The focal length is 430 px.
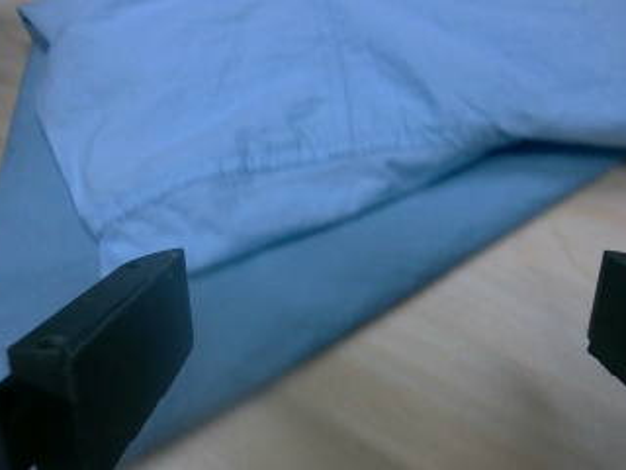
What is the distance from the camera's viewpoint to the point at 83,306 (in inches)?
2.69

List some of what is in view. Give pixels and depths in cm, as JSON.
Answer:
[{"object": "cloth", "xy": [329, 126], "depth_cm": 15.0}]

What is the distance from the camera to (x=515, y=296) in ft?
0.38

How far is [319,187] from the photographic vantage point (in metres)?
0.14

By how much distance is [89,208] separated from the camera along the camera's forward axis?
155mm

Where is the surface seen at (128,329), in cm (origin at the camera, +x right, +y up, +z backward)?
(-2.9, -1.5, -6.9)

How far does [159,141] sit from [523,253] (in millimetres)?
132

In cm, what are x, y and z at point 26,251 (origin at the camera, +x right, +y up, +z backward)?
(-9.8, -0.6, -15.5)

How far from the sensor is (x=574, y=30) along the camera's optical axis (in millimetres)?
139

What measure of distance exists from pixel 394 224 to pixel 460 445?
65 millimetres

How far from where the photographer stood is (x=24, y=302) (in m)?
0.14

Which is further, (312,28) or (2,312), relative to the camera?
(312,28)

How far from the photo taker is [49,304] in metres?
0.14

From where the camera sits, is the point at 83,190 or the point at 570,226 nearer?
the point at 570,226

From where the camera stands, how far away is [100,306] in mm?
68

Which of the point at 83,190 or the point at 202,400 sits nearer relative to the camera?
the point at 202,400

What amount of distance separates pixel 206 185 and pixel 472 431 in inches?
4.22

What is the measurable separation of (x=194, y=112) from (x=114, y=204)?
4.7 centimetres
